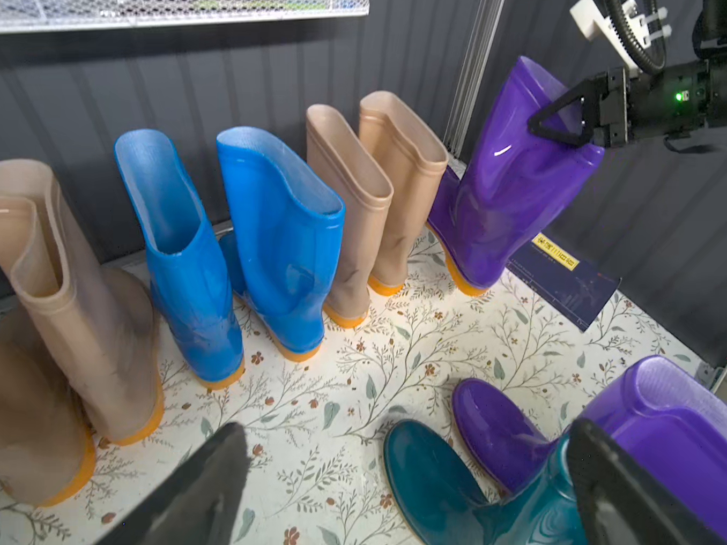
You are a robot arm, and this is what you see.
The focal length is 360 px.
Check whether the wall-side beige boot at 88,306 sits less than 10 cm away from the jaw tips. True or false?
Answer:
false
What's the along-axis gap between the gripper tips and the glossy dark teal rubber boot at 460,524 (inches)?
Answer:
Close to 4.9 in.
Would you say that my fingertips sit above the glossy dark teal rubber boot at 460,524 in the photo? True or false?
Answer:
True.
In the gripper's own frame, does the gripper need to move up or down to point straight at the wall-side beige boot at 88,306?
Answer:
To aim directly at the wall-side beige boot at 88,306, the end effector must shift, in its own frame, down.
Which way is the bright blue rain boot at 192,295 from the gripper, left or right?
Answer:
Pretty sure it's left.
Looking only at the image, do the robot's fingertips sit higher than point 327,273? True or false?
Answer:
False.
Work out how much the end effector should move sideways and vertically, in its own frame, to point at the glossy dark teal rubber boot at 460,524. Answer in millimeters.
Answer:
It's 52 mm to the right and 294 mm down.
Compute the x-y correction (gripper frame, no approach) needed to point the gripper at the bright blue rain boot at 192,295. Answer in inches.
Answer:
The in-plane displacement from the gripper axis to the bright blue rain boot at 192,295 amounts to 7.1 in to the left and 3.8 in down.
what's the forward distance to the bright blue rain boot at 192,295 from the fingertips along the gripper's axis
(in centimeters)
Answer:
Roughly 19.1 cm ahead of the tips.
